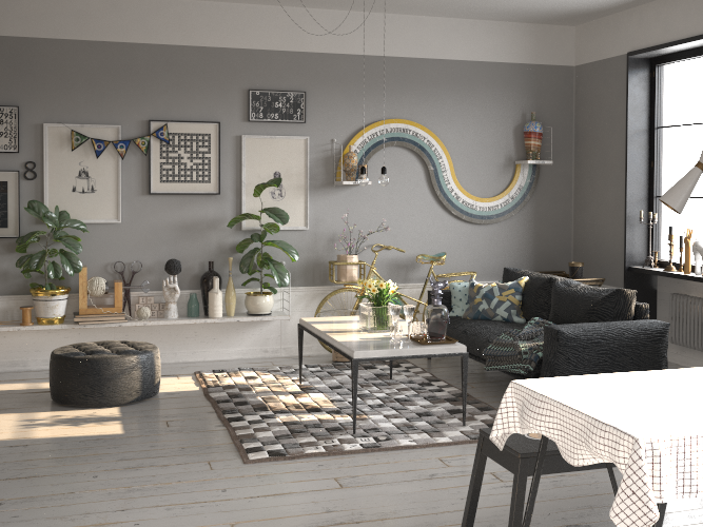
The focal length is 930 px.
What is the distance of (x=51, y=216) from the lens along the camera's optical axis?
7.07 metres

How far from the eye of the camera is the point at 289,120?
7967mm

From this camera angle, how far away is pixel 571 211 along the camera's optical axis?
28.9 feet

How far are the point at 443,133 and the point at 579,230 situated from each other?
1.61 metres

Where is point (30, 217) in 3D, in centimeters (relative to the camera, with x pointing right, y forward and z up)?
(-253, 749, 37)

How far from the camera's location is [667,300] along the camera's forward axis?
7.86 metres

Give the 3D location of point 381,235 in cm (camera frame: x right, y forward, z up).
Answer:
(26, 830, 25)

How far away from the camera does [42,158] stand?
7.48m

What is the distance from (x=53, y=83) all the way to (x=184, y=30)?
3.71ft

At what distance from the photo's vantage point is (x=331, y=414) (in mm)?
5978

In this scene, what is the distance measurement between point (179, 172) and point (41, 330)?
5.45 feet

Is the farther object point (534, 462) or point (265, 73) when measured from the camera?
point (265, 73)

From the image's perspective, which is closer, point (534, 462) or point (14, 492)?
point (534, 462)

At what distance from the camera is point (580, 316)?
6448mm

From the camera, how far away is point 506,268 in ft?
25.9

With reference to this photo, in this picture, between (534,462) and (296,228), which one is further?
(296,228)

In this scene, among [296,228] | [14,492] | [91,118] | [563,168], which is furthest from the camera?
[563,168]

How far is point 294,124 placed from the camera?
8.01 m

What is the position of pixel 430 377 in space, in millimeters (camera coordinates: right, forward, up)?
(601, 7094, -864)

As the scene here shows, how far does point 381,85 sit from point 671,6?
2531 mm

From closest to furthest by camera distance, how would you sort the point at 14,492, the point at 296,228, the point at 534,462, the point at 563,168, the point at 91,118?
the point at 534,462 < the point at 14,492 < the point at 91,118 < the point at 296,228 < the point at 563,168

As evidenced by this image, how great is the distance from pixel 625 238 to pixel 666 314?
74 centimetres

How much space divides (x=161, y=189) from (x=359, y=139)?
1746 mm
